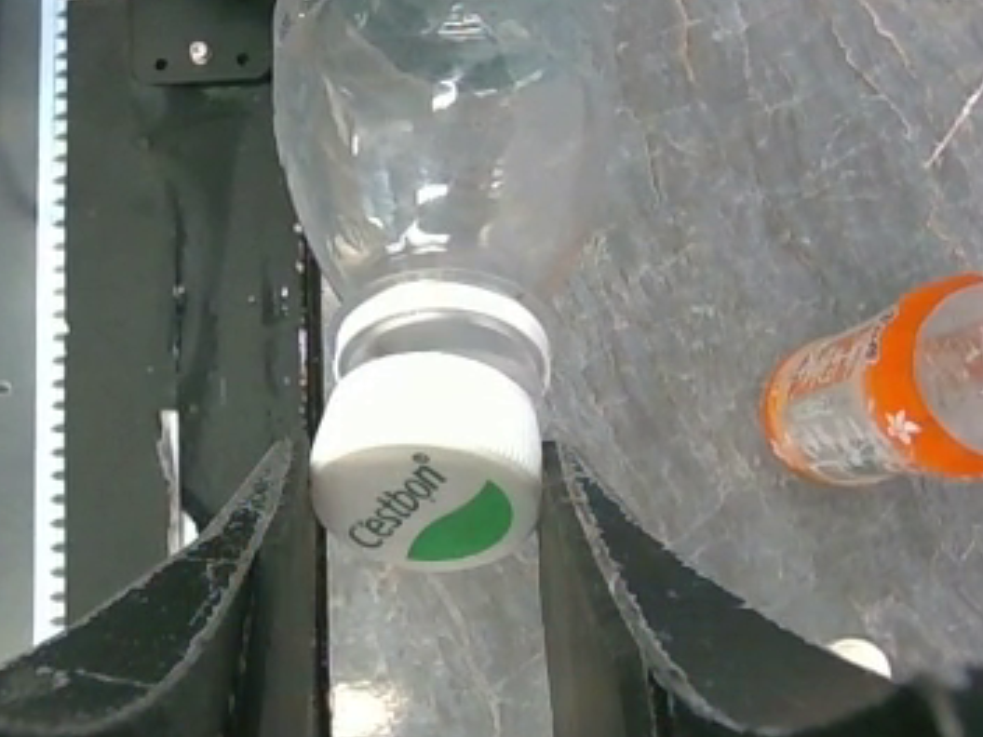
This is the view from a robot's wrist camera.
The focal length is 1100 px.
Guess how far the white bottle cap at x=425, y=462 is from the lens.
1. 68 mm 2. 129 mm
2.
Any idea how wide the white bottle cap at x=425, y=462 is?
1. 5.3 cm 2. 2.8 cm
2.
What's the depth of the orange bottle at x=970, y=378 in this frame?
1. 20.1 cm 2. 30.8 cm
2.
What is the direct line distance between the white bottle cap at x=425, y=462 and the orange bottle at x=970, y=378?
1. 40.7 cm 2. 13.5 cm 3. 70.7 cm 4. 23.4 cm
4.
